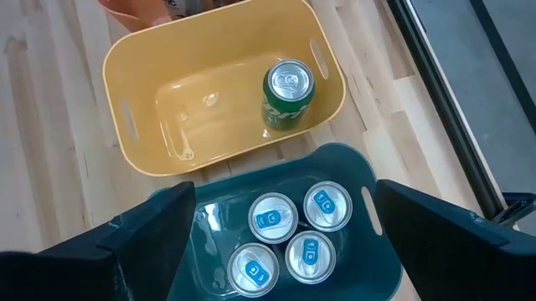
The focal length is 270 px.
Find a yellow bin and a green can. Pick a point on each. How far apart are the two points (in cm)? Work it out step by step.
Yellow bin: pixel (187, 67), depth ~ 42.4 cm
Green can: pixel (289, 82), depth ~ 32.3 cm
Difference across the image ~ 15.8 cm
Depth difference = 42.4 - 32.3 = 10.1 cm
Total distance = sqrt(difference across the image**2 + depth difference**2) = sqrt(15.8**2 + 10.1**2) = 18.8 cm
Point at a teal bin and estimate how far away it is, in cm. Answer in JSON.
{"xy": [363, 279], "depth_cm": 33.3}
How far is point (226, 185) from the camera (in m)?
0.373
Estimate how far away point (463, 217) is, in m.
0.072
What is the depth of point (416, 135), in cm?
44.4
